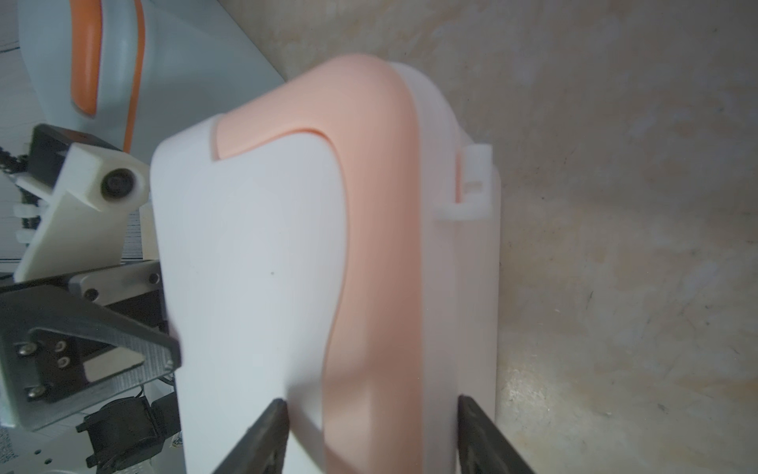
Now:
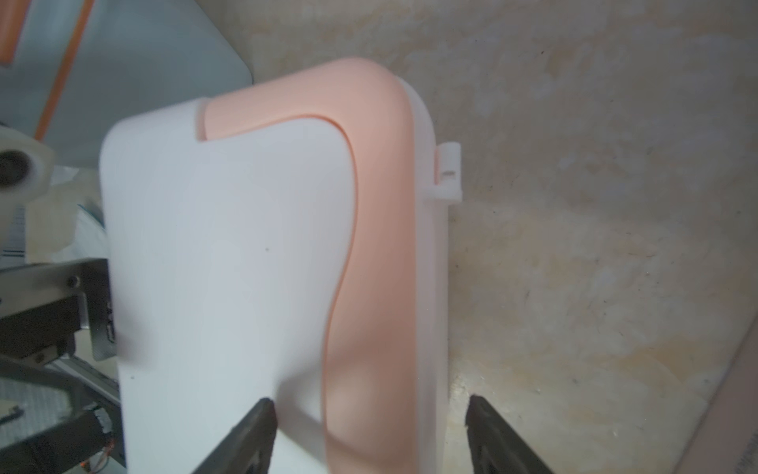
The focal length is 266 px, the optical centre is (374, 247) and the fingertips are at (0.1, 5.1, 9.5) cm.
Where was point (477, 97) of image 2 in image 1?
[516, 63]
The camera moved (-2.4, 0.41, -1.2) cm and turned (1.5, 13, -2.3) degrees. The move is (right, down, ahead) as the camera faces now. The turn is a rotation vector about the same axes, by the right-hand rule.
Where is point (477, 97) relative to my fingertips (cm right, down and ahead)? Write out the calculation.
Match in image 1: (516, 63)
Lens distortion: small
With the camera's turn undone = (516, 63) rotated by (-1.5, -13, 2.3) degrees = (450, 93)
Disparity in x = 450 - 477 = -27 px
Pixels from centre = 450 - 374 = 76 px
Depth = (focal length · move right - pixels from centre · move ahead) / disparity = (266 · (-2.4) - 76 · (-1.2)) / (-27) = (-638.4 - (-91.2)) / (-27) = -547.2 / (-27) = 20.3 cm
Right of the camera ≈ 7.9 cm
Down from the camera ≈ -10.8 cm
Offset = (right, down, depth) - fingertips = (7.9, -10.8, 20.3) - (0.1, 5.1, 9.5) = (7.8, -15.9, 10.8) cm
Would the fingertips close on that exact spot? no
